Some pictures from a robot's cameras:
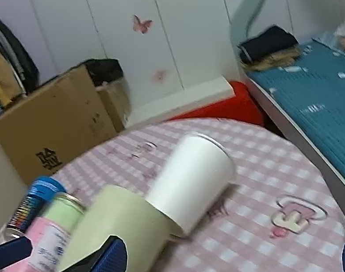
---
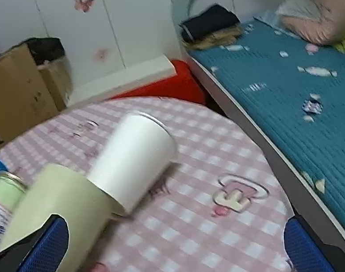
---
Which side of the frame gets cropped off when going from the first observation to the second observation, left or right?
left
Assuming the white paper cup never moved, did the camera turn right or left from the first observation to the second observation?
right
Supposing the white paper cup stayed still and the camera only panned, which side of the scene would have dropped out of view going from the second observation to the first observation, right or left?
right
